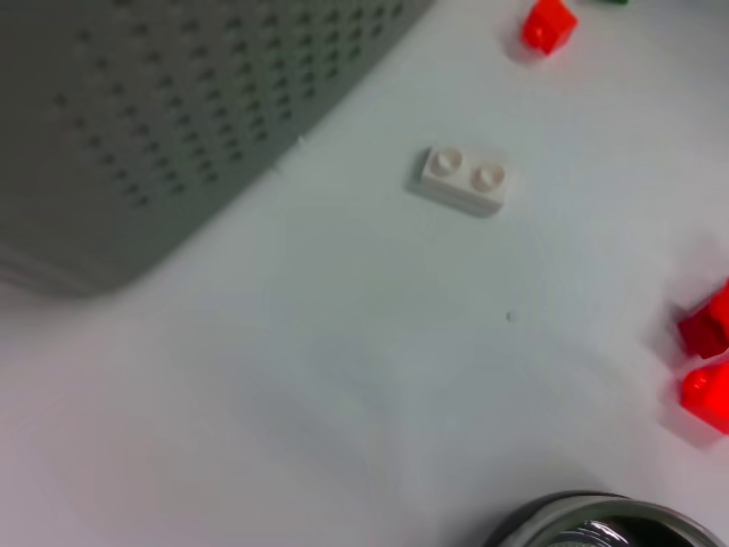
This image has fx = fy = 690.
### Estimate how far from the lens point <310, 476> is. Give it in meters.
Approximately 0.232 metres.

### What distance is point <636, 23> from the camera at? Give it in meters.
Approximately 0.273 metres.

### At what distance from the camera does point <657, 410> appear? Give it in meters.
Approximately 0.240 metres.

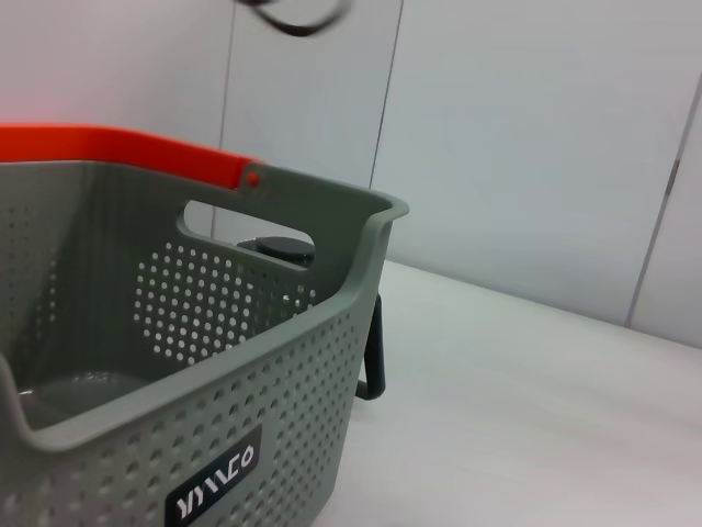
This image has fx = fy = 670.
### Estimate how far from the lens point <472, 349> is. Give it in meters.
Approximately 0.699 metres.

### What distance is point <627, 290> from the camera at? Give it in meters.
Approximately 0.871 metres.

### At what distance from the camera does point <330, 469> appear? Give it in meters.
Approximately 0.392 metres.

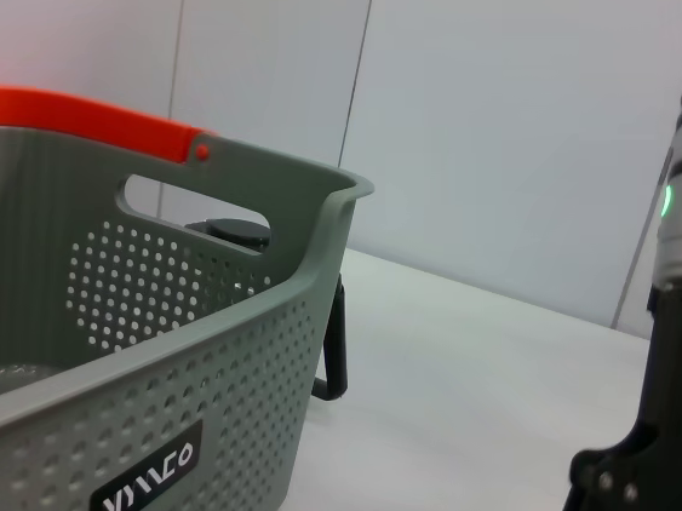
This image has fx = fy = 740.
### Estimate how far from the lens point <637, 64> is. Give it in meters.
Approximately 0.824 metres.

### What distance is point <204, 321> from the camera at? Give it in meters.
Approximately 0.259 metres.

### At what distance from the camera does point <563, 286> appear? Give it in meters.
Approximately 0.907 metres.

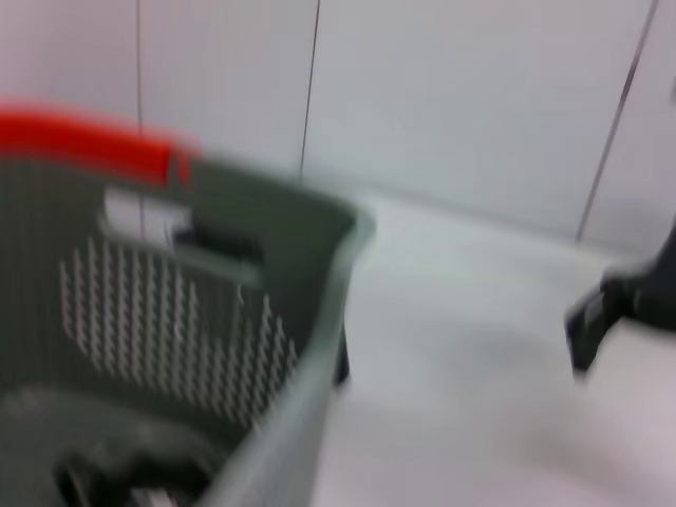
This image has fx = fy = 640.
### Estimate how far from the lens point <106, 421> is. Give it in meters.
Approximately 0.440 metres.

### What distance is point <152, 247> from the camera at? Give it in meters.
Approximately 0.395 metres.

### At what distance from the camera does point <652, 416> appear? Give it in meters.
Approximately 0.530 metres.

